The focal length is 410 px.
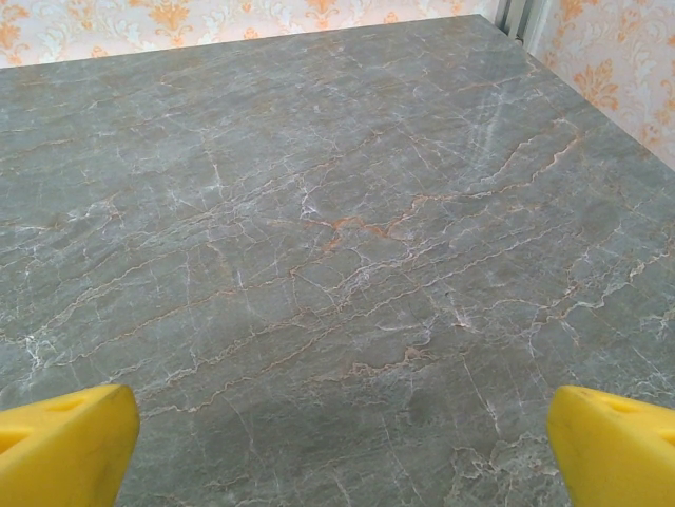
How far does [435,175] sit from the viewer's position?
0.251 meters

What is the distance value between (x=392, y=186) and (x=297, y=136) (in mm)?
80

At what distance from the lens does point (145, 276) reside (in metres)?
0.204

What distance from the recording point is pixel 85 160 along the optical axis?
0.268 meters

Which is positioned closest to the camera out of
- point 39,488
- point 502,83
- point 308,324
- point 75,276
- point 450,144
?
point 39,488

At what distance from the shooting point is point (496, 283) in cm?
19.7

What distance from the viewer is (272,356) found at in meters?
0.174

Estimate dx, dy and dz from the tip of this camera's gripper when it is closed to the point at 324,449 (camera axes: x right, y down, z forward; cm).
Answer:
(-0.7, 3.8, 5.7)

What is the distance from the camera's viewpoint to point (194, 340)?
18.0 cm

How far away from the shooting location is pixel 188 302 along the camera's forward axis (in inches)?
7.61

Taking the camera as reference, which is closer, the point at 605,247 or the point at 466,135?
the point at 605,247

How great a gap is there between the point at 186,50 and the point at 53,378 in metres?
0.316

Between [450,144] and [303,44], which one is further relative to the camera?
[303,44]

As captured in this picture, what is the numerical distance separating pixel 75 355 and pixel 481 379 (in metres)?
0.172

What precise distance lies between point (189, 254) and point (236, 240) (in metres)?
0.025

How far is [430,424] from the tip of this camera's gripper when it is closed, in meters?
0.077

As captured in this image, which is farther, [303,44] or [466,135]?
[303,44]

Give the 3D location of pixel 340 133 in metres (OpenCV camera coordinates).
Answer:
(-0.001, -0.080, 0.282)

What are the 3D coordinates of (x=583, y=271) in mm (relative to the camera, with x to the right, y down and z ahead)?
(119, 11, 201)

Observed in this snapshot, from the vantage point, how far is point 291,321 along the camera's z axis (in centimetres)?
18.6

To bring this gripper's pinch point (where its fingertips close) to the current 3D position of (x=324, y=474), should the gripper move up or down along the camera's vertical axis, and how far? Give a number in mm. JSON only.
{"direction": "down", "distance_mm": 44}

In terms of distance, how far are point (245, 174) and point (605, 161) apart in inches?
8.93

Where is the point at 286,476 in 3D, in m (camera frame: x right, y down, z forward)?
(-0.019, 0.080, 0.144)

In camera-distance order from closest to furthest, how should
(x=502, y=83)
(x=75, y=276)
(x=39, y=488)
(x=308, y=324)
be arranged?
(x=39, y=488), (x=308, y=324), (x=75, y=276), (x=502, y=83)

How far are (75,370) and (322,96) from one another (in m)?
0.241

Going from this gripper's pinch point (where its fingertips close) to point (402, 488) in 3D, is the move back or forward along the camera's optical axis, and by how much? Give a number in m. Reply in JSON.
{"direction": "forward", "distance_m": 0.048}

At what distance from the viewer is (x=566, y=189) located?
24.1 centimetres
